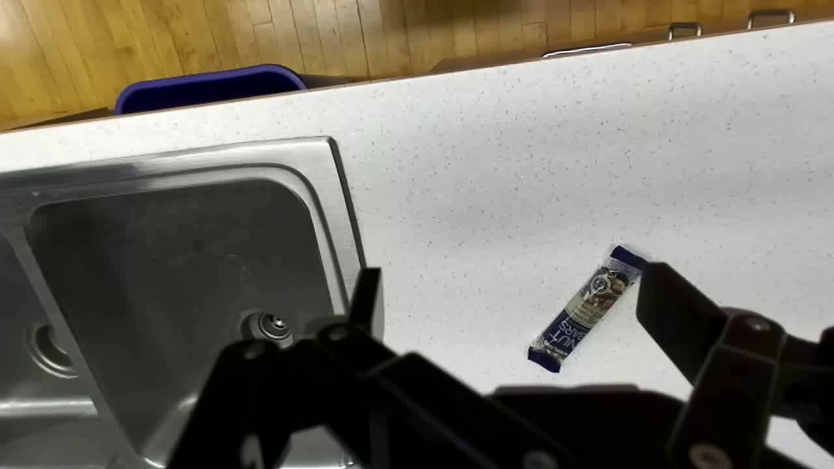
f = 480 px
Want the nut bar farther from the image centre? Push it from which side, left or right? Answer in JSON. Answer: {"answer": "left"}
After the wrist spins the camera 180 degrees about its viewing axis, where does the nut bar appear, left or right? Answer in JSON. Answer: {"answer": "left"}
